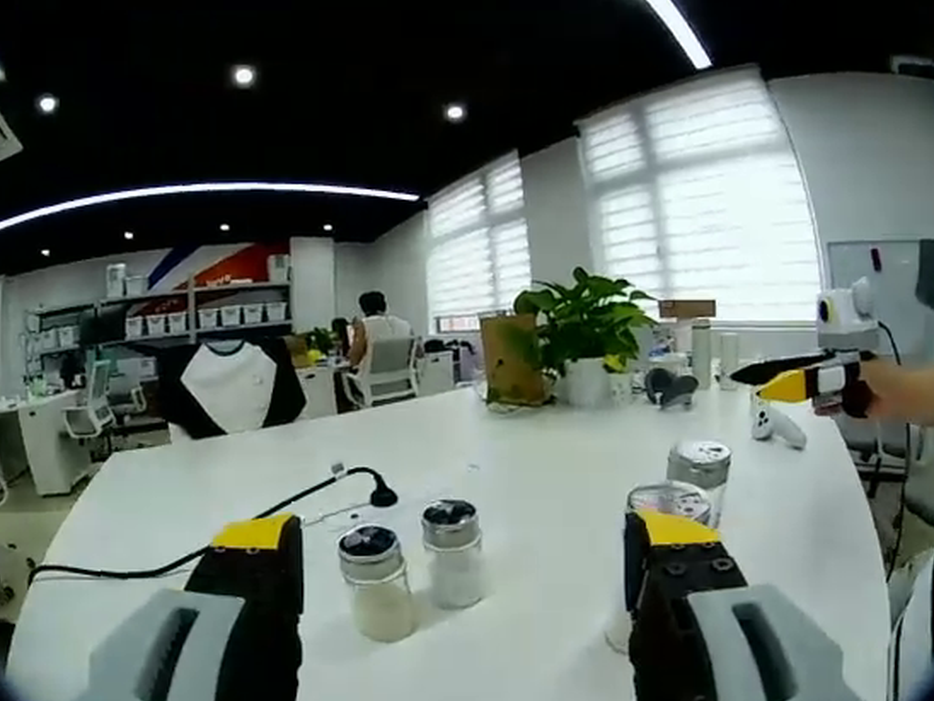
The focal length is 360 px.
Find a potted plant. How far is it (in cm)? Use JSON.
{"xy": [588, 321], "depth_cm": 85.9}
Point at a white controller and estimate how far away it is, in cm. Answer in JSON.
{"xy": [767, 420], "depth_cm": 47.3}
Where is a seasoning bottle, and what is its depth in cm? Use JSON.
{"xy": [370, 551], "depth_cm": 20.5}
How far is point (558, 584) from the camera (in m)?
0.27
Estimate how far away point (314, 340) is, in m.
2.99
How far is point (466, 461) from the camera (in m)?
0.60
